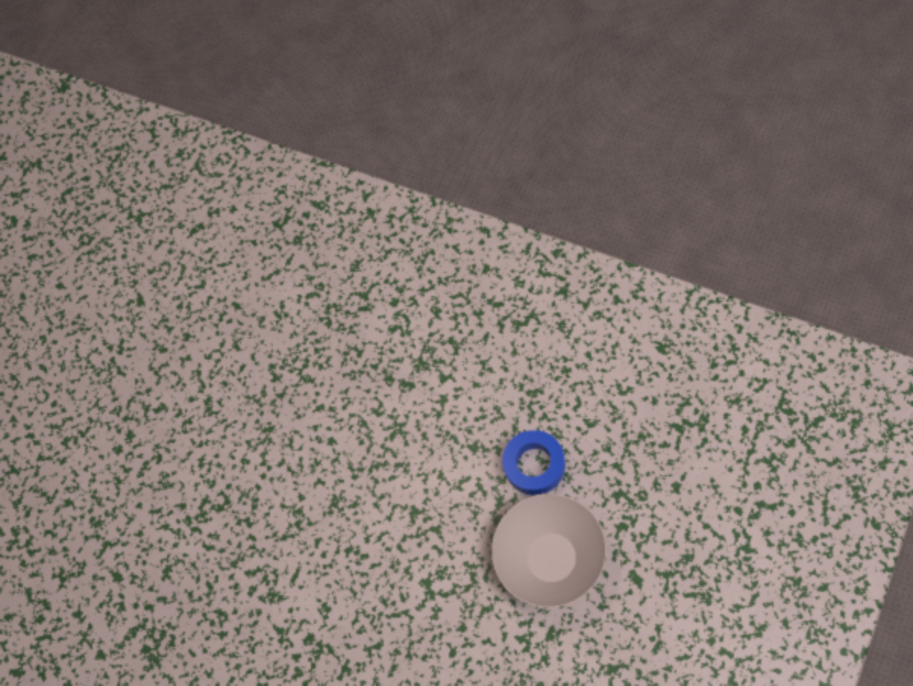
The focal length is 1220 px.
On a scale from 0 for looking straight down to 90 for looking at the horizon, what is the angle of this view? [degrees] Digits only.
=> 24
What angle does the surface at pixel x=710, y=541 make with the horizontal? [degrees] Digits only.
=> 0
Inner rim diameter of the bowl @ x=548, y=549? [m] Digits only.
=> 0.10
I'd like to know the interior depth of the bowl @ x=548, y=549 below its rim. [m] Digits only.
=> 0.03
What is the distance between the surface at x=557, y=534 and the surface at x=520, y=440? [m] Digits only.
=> 0.09
